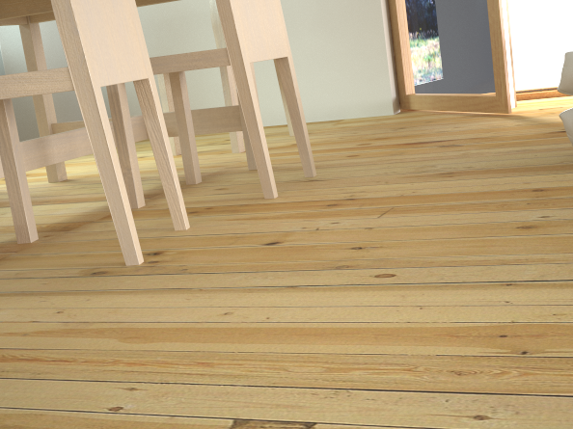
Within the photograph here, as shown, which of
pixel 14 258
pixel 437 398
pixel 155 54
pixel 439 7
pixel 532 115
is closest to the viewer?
pixel 437 398

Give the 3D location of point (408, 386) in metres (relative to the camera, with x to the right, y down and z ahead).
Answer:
(0.15, 0.21, 1.05)

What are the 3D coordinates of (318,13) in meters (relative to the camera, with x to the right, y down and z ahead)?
(0.17, -1.04, 4.40)

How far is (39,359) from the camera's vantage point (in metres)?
1.35

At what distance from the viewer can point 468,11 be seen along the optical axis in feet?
12.3

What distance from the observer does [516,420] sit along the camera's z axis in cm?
92

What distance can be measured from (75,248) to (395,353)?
3.92 feet

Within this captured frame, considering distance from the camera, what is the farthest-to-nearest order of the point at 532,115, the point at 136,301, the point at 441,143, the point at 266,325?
1. the point at 532,115
2. the point at 441,143
3. the point at 136,301
4. the point at 266,325

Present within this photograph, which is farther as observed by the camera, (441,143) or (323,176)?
(441,143)

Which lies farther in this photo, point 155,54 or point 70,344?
point 155,54

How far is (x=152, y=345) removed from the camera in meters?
1.33

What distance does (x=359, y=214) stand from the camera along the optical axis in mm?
2072

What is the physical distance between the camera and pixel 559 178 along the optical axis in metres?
2.16

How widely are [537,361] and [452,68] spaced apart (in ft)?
10.0

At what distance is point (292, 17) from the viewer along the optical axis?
14.6 feet

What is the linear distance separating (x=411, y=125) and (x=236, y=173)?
106cm

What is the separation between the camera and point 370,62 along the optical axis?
14.3ft

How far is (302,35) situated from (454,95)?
0.95 m

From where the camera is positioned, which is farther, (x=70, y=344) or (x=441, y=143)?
(x=441, y=143)

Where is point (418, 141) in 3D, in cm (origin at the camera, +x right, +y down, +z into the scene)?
(50, -28, 324)

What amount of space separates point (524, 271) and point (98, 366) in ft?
2.32

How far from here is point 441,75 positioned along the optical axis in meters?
4.06

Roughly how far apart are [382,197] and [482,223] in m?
0.47
